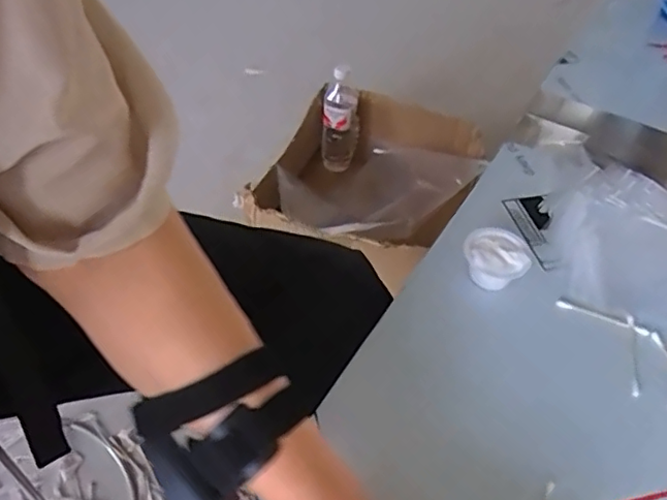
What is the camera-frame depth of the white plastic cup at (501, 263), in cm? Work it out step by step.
Edges: (465, 259), (531, 259)
Actual size parallel to the image plane ≈ 5.6 cm
Size in pixels = 531 - 465 = 66 px
Focal length ≈ 590 px
Depth = focal length * actual size / size in pixels = 590 * 5.6 / 66 = 50.1 cm
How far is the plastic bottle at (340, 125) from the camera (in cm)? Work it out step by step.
Edges: (343, 64), (339, 172)
Actual size parallel to the image plane ≈ 22.4 cm
Size in pixels = sqrt((343 - 339)^2 + (172 - 64)^2) = 108 px
Depth = focal length * actual size / size in pixels = 590 * 22.4 / 108 = 122.4 cm
